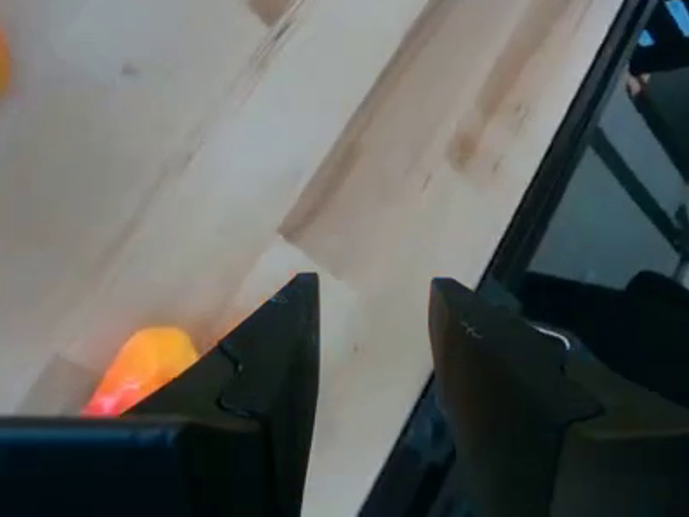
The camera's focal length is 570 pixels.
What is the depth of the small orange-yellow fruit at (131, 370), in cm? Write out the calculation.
Physical size ~ 3.5 cm
Edges: (87, 401), (187, 332)
Size in the image = sqrt((187 - 87)**2 + (401 - 332)**2) = 121 px
Distance from the camera = focal length * physical size / size in the image = 570 * 3.5 / 121 = 16.5 cm
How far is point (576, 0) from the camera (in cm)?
27.9
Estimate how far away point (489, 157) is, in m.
0.25
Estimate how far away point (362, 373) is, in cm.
22.1
